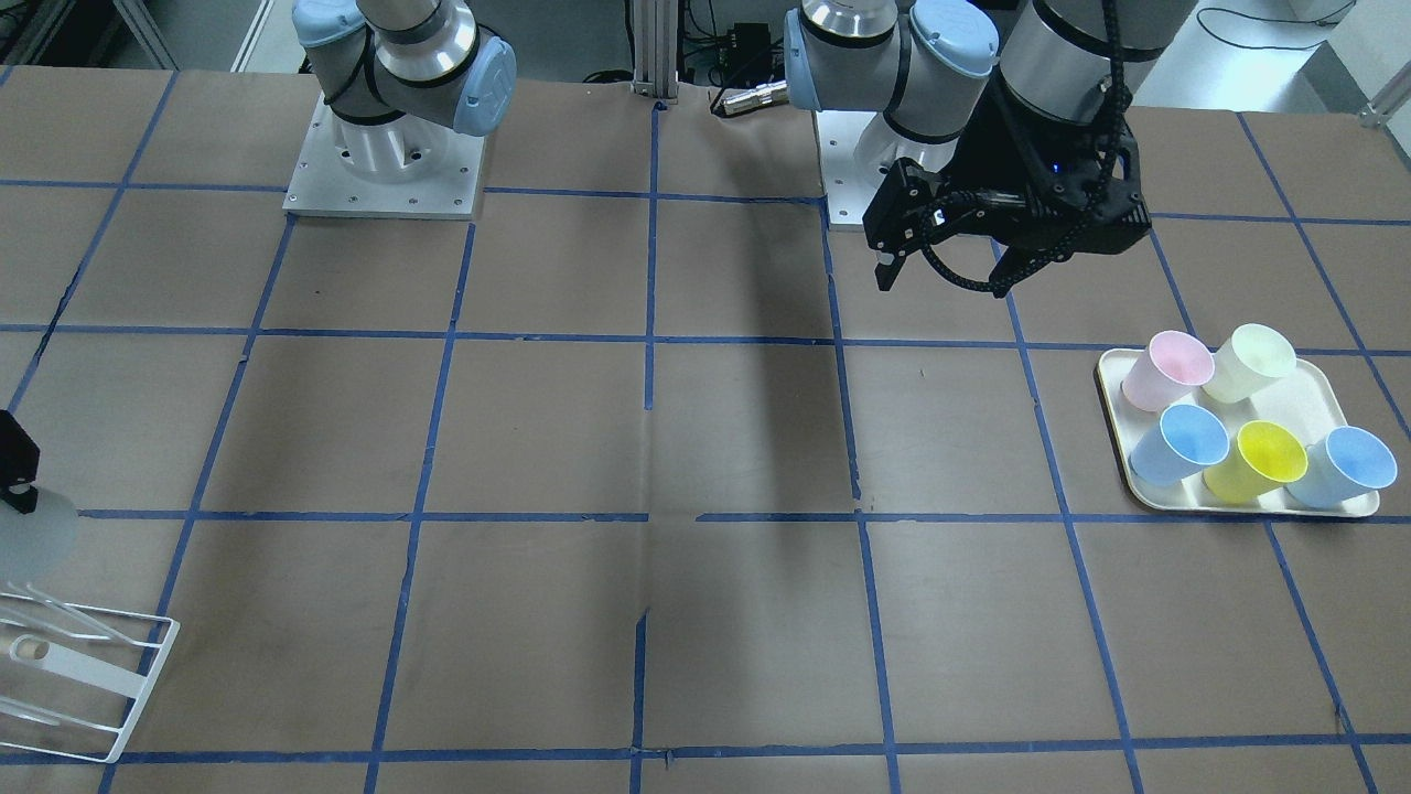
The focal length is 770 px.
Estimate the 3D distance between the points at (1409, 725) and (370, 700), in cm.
103.6
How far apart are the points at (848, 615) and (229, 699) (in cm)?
61.4
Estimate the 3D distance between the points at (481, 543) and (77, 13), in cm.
275.3
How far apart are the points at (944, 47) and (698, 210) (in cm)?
37.2
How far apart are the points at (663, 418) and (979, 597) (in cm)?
40.4
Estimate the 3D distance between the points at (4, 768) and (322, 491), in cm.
34.9
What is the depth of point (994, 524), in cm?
86.8
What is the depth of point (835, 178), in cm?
110.3
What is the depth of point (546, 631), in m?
0.79
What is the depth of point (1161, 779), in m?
0.74
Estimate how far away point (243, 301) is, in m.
0.97
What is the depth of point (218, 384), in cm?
90.8
